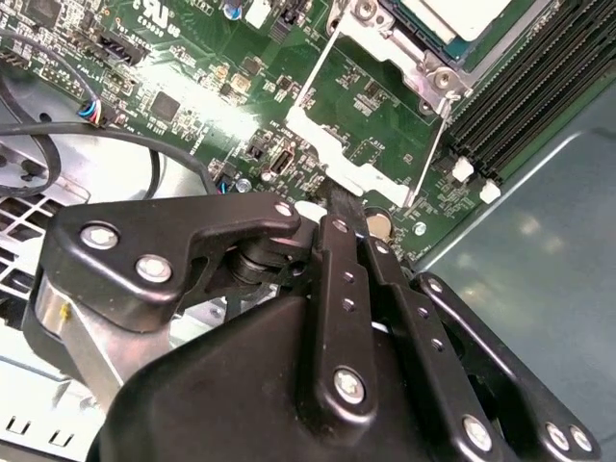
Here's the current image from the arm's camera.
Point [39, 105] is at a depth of 18.9 centimetres.
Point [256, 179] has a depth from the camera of 20.0 centimetres.
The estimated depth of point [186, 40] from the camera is 16.5 centimetres.
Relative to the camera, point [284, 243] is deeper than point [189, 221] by 2.2 centimetres.
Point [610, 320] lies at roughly 13.0 centimetres from the camera.
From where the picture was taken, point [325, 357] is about 6.6 centimetres away.
